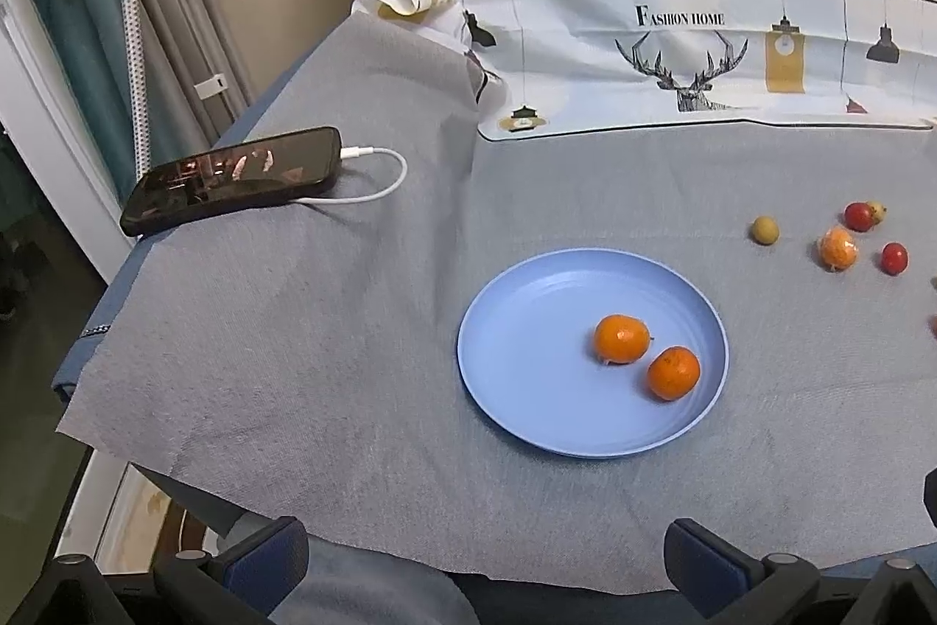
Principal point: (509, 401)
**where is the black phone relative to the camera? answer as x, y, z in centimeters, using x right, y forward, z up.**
(-15.3, 32.9, 14.7)

